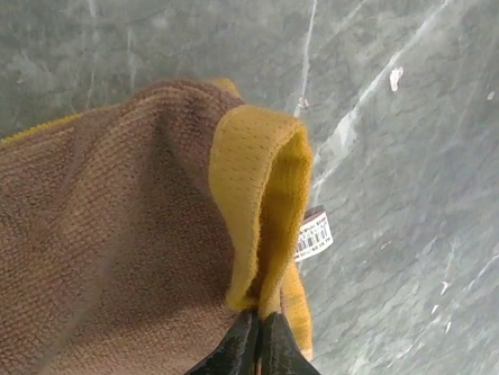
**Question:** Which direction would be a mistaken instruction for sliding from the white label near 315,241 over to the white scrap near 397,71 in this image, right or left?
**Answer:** Left

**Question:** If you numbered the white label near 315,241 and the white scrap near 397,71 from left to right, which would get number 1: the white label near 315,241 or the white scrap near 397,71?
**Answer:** The white label

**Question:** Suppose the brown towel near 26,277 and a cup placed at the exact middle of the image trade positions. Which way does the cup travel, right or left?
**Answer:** Left

